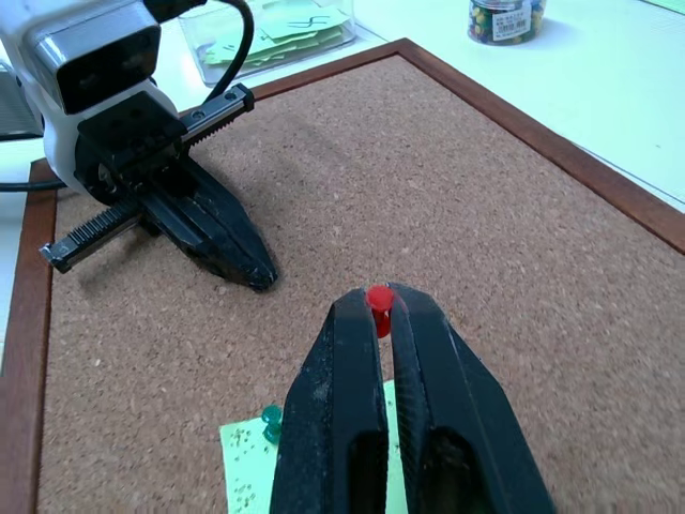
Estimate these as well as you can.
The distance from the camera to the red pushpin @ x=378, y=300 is 9.3 cm.
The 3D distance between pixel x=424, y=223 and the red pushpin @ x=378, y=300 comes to 11.8 cm.
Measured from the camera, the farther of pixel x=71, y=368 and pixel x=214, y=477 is pixel x=71, y=368.
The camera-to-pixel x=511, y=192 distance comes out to 21.0 cm.
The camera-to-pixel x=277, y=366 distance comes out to 16.4 cm.
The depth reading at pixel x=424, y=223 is 20.4 cm.
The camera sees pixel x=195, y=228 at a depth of 18.5 cm.
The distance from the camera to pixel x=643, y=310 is 16.0 cm.
